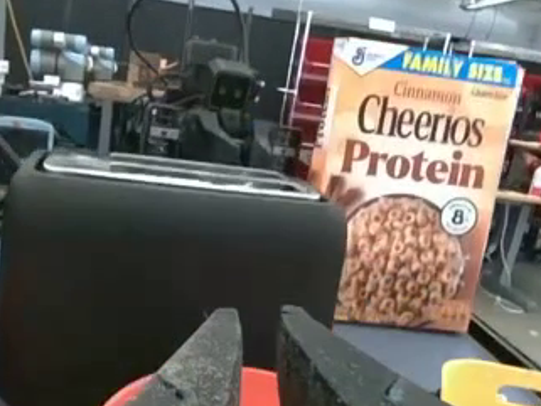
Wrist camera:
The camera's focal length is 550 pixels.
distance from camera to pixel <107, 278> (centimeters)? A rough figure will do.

33 centimeters.

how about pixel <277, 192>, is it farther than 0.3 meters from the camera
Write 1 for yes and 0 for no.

1

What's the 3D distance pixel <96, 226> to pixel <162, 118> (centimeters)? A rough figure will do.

26 centimeters.

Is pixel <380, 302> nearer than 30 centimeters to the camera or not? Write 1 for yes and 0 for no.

0

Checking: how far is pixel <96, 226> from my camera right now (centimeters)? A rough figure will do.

32 centimeters.

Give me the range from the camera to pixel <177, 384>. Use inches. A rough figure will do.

3 inches.

